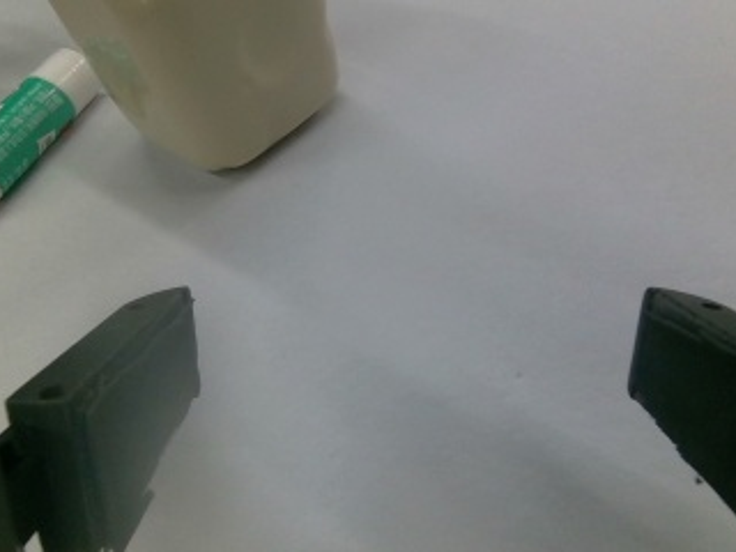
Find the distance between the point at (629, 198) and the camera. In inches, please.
About 6.7 in
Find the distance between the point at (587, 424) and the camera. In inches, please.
About 5.0 in
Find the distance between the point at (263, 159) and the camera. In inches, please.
About 8.3 in
